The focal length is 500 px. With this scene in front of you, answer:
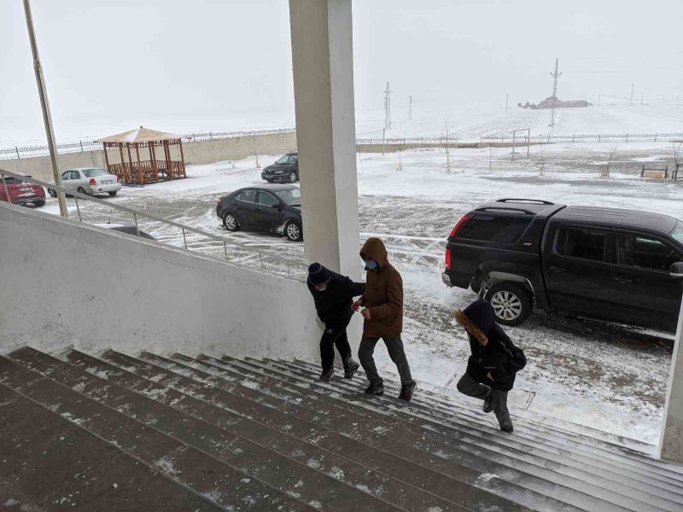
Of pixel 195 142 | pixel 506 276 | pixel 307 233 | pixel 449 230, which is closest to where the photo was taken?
pixel 307 233

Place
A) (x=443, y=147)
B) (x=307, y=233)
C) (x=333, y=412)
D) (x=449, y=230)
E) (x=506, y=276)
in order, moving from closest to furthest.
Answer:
(x=333, y=412)
(x=307, y=233)
(x=506, y=276)
(x=449, y=230)
(x=443, y=147)

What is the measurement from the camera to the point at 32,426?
2.94 metres

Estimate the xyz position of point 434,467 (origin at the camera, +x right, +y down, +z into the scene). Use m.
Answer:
(0.58, 1.33, 3.13)

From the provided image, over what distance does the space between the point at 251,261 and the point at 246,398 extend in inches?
296

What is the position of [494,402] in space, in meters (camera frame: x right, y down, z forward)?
(1.26, 1.21, 4.11)

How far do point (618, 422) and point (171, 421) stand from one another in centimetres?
440

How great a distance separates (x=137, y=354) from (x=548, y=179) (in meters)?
21.7

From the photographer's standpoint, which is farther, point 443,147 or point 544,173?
point 443,147

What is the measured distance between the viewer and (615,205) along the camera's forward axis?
50.9 ft

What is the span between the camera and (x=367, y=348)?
4.54 meters

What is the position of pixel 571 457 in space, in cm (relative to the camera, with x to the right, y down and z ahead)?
(169, 148, 366)

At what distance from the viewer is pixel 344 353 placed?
16.7 ft

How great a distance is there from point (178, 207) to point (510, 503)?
17.7 m

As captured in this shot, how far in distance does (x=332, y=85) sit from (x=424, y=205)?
1249 cm

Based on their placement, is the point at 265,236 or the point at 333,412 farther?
the point at 265,236

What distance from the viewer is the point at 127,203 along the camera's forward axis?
20016mm

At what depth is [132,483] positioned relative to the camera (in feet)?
8.18

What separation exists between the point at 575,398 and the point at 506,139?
53.5 m

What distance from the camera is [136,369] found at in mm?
4078

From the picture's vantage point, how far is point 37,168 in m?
28.3

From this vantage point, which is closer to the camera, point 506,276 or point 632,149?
point 506,276

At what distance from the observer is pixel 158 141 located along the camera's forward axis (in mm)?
27922
